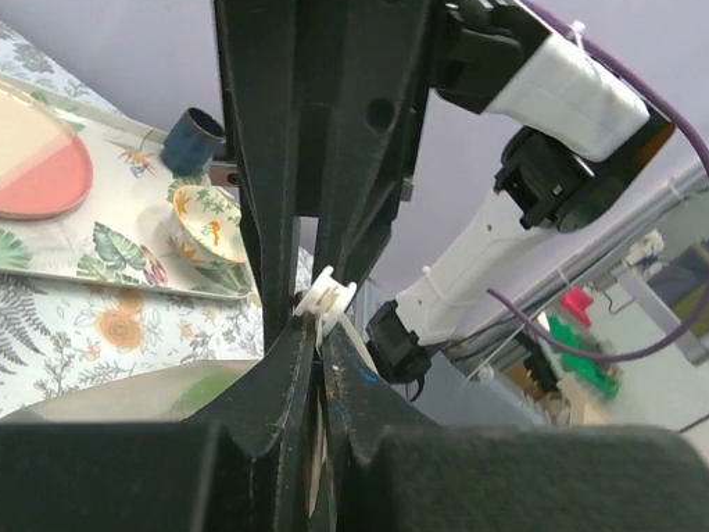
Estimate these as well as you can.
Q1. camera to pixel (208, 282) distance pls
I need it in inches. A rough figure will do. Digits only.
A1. 25

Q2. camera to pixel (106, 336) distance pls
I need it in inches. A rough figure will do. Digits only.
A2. 19

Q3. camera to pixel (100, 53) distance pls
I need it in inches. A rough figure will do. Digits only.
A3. 30

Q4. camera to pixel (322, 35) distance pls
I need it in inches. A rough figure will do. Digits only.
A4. 6

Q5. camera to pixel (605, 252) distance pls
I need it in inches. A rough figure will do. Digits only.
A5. 35

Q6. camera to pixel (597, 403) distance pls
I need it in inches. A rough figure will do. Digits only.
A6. 103

